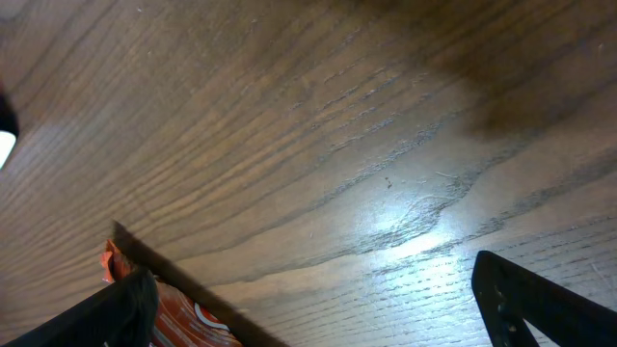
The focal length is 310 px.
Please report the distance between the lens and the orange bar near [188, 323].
Estimated at 21.5 cm.

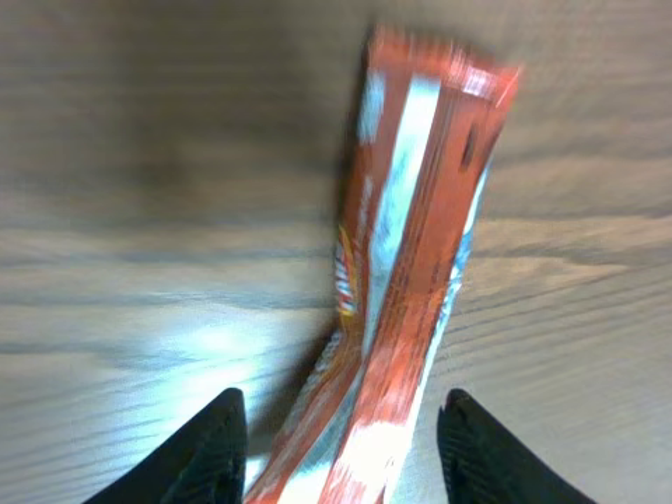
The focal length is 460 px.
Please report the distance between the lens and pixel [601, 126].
Estimated at 18.4 cm.

